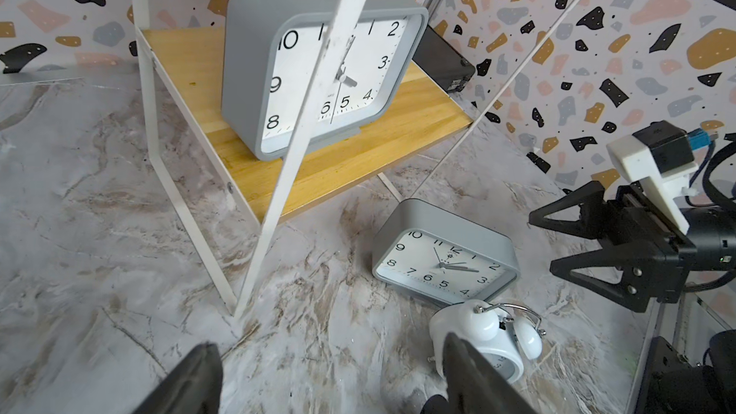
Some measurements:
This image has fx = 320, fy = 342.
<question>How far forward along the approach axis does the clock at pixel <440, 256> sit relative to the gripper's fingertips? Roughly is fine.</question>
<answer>9 in</answer>
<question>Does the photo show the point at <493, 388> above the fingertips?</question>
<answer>no</answer>
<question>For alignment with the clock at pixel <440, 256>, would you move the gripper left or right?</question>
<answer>right</answer>
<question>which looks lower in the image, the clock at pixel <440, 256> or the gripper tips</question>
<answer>the gripper tips</answer>
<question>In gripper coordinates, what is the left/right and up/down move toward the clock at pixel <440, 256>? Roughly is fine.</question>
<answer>right: 5 in; down: 6 in</answer>
